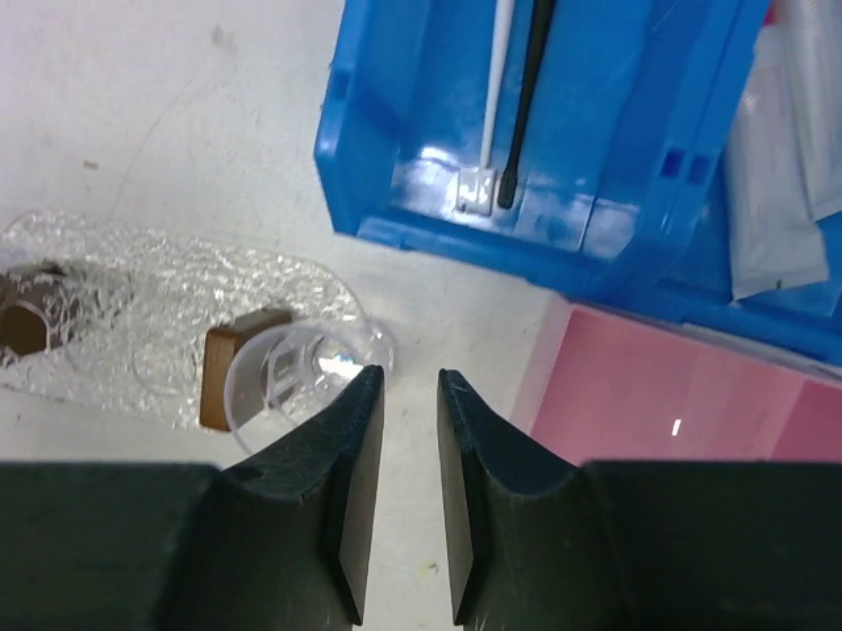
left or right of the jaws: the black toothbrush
Right.
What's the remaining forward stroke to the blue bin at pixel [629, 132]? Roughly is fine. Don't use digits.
Sixteen centimetres.
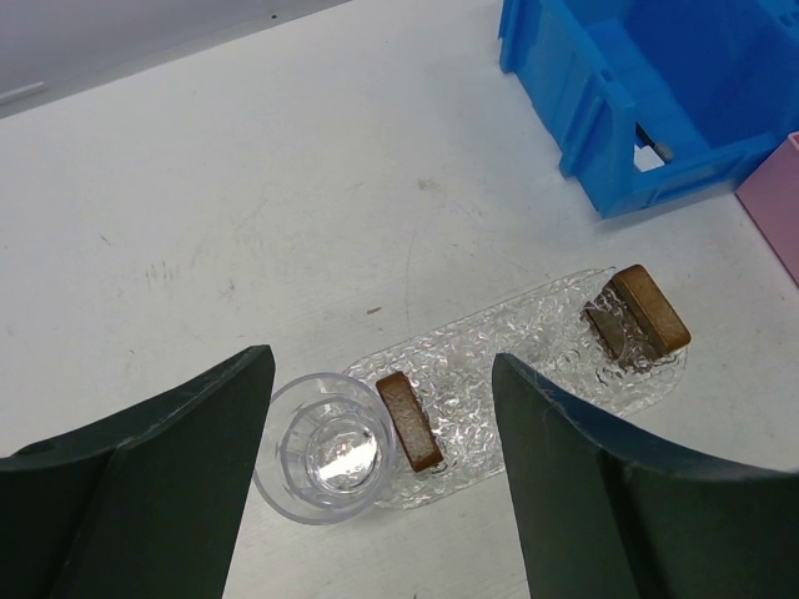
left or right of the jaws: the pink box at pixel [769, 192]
Right.
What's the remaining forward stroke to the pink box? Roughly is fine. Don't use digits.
Twenty-four centimetres.
